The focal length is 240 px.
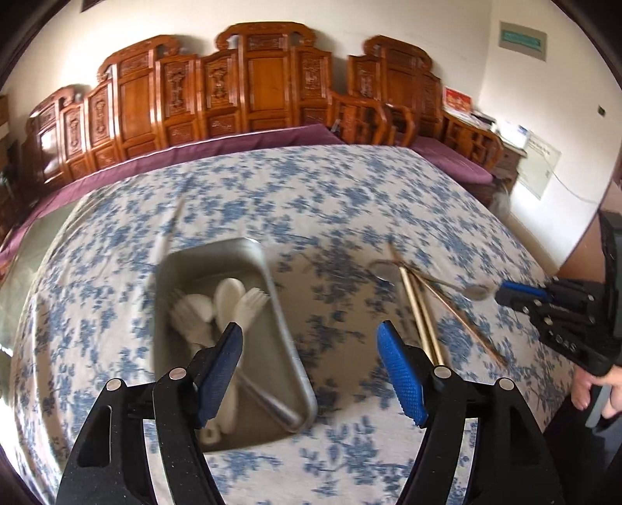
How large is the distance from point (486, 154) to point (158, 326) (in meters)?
1.597

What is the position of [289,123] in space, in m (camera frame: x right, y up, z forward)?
(-0.110, 0.743, 1.100)

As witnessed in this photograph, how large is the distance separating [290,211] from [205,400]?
1.154ft

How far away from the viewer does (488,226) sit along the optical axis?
0.423 metres

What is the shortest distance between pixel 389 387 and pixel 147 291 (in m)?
0.313

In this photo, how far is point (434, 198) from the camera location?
473mm

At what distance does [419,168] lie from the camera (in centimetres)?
58.6

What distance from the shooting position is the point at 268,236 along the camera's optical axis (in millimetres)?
346

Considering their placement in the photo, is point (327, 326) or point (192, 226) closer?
point (327, 326)

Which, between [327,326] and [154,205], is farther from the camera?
[154,205]

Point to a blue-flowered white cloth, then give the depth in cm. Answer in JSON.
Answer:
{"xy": [311, 186], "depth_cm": 45.5}

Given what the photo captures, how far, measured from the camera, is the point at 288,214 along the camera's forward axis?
385 millimetres

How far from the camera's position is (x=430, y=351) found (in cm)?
22.7

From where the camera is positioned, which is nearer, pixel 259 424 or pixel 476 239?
pixel 259 424

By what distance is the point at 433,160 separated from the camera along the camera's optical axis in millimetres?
884

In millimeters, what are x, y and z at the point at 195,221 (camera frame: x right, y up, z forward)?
(-193, 72, 365)

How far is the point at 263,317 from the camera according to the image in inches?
9.99

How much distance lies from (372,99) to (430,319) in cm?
82.9
